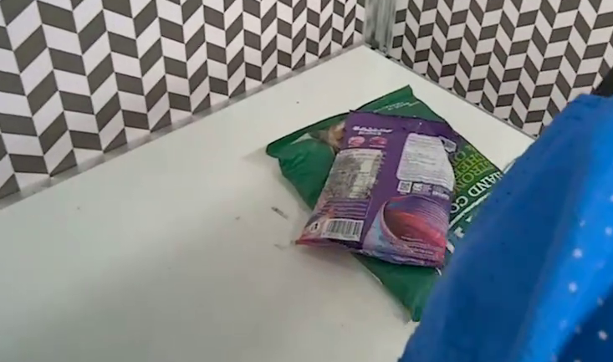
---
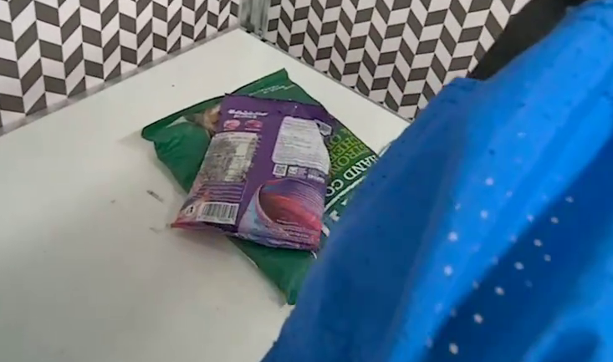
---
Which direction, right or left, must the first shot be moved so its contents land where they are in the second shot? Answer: left
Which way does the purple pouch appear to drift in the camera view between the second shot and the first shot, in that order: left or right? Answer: right
